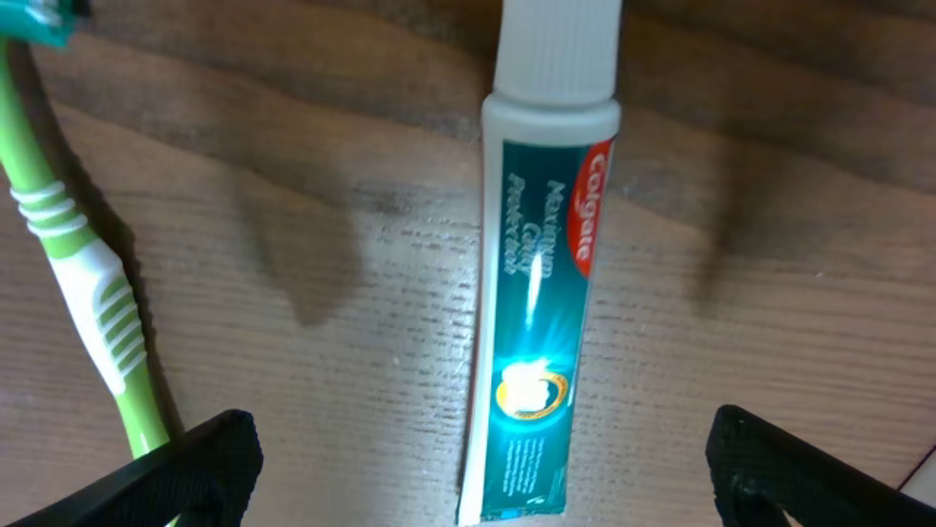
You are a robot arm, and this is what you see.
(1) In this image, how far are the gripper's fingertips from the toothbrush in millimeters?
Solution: 81 millimetres, roughly.
